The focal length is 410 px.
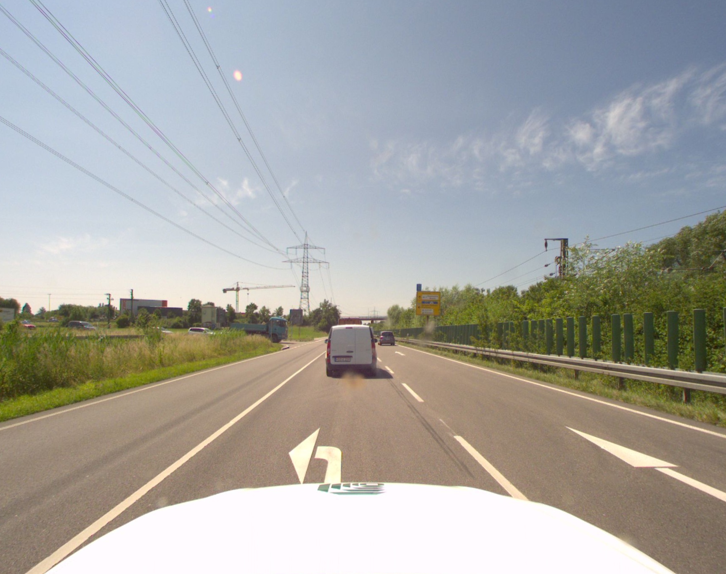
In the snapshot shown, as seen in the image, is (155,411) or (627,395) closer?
(155,411)

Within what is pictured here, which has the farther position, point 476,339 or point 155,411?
point 476,339

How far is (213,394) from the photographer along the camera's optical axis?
9986 mm

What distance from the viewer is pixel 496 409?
25.6ft

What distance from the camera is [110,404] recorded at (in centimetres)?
865

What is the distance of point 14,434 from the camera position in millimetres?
5958

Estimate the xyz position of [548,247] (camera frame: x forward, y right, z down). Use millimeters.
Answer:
(31986, 13930, -2843)

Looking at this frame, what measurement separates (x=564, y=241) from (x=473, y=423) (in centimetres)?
2916

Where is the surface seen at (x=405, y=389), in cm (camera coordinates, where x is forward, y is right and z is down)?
(1067, 111, 268)

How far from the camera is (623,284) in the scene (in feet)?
53.0

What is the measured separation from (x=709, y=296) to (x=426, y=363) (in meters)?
10.5

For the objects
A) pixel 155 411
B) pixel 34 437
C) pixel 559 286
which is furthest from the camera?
pixel 559 286

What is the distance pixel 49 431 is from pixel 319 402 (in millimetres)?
4780

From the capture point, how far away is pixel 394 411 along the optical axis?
24.9 ft

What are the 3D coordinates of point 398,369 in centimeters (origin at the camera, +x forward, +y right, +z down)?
(1627, 140, 330)

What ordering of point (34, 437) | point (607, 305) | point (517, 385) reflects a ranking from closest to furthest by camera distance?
point (34, 437) < point (517, 385) < point (607, 305)

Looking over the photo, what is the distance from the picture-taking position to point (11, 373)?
9200 mm

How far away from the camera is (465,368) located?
16.8m

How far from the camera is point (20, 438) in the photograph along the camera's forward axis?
18.9 feet

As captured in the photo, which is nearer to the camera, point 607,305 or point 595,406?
point 595,406

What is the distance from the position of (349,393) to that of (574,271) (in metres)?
12.8

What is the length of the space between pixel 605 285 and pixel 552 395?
8.22 meters

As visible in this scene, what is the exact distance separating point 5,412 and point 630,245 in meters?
19.1
